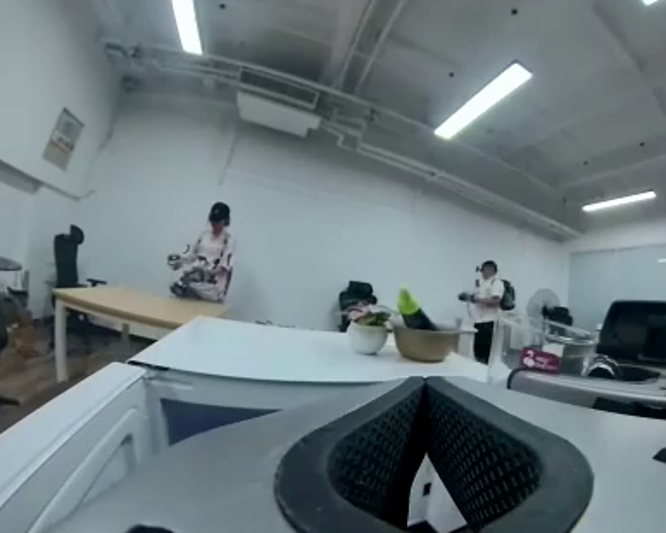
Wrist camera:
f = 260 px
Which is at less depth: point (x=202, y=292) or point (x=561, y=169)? Point (x=202, y=292).
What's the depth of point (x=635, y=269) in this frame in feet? Roughly 8.8 ft.
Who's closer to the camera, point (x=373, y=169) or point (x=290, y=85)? Point (x=290, y=85).
